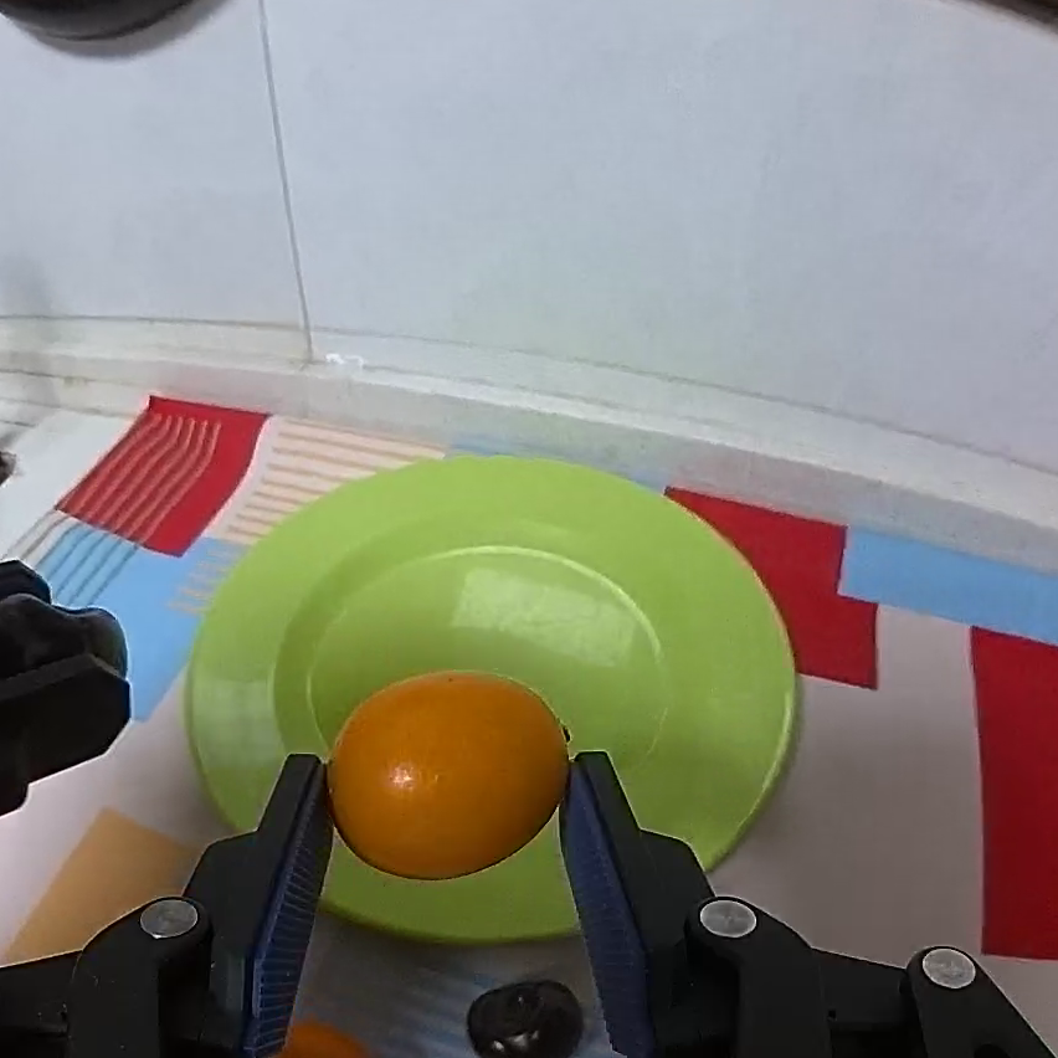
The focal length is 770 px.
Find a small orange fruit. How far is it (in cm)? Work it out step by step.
Location: (445, 765)
Edges: (329, 775), (565, 775)
Size in the image = 565 − 329 = 236 px
Physical size ≈ 3.5 cm
Depth = focal length × physical size / size in the image = 770 × 3.5 / 236 = 11.4 cm
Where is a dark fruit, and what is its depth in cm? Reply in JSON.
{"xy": [528, 1028], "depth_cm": 16.8}
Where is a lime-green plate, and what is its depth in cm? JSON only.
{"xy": [583, 585], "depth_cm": 30.3}
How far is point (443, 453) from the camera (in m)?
0.361
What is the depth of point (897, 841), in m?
0.217
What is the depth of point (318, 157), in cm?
30.4
